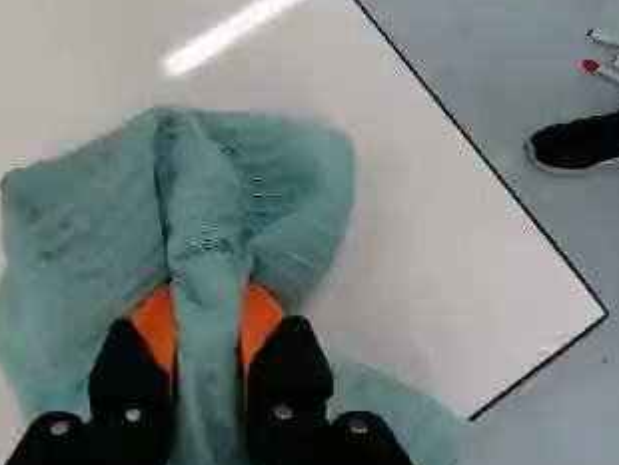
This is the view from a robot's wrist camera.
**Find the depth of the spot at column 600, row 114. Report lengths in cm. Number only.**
115.3

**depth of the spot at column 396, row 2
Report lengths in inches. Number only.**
45.6

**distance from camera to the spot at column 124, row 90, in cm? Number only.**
21.5

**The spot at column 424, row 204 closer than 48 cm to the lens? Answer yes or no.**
Yes

